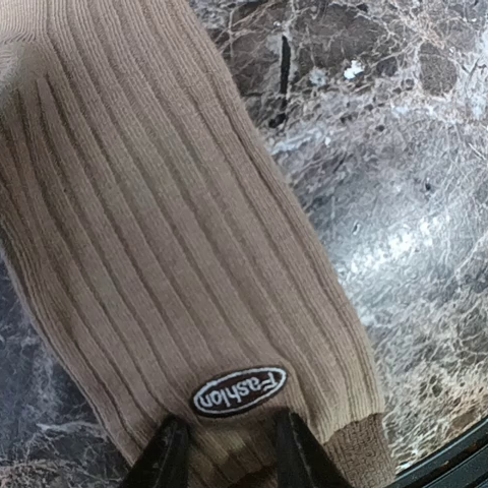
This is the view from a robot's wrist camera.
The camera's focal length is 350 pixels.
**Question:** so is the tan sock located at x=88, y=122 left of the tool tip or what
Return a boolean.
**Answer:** true

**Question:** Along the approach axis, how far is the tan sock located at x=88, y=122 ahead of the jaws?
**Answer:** 2.2 cm or so.

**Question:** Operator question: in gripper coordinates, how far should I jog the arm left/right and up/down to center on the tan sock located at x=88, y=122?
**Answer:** Shift 3.6 cm left and 8.3 cm up.

